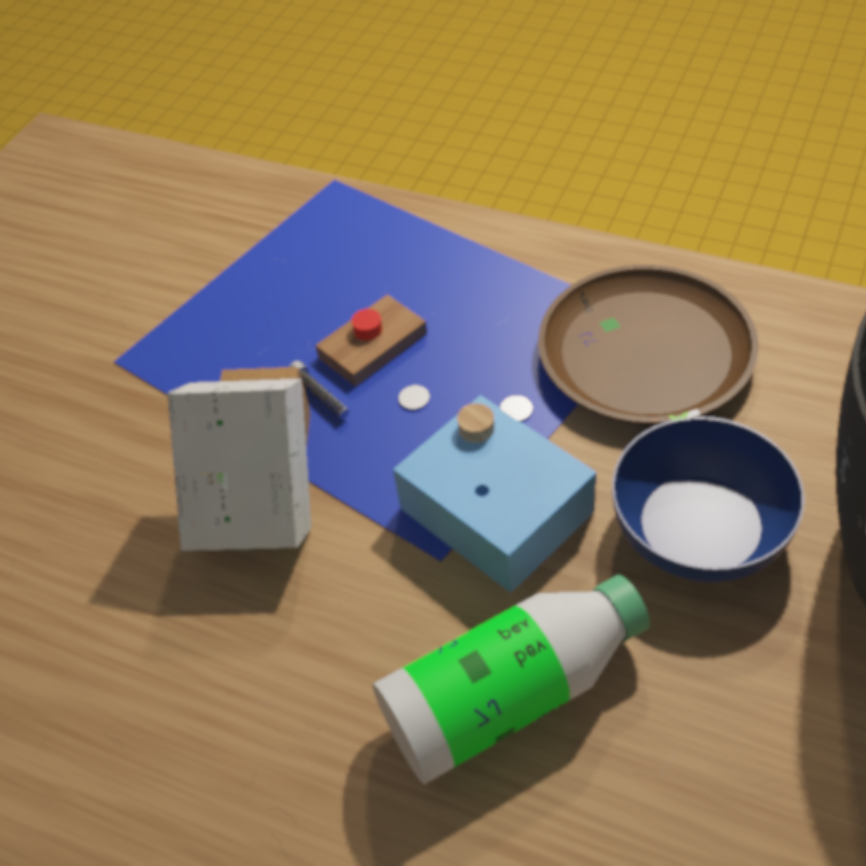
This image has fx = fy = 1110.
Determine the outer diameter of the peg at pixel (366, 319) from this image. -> 0.019 m
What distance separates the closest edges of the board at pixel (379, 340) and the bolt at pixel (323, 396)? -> 0.013 m
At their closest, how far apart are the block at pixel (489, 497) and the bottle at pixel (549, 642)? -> 0.024 m
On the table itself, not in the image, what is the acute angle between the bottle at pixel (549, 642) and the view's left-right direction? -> 29 degrees
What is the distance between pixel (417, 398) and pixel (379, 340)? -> 0.048 m
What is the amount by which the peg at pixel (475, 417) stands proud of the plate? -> 0.010 m
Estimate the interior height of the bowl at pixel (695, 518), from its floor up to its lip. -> 0.031 m
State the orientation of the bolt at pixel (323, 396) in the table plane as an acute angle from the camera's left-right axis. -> 49 degrees
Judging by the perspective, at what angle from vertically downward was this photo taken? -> 39 degrees
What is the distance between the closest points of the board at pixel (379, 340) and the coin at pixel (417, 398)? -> 0.025 m
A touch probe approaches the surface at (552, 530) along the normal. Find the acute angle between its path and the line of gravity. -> 90 degrees
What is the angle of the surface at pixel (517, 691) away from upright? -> 43 degrees
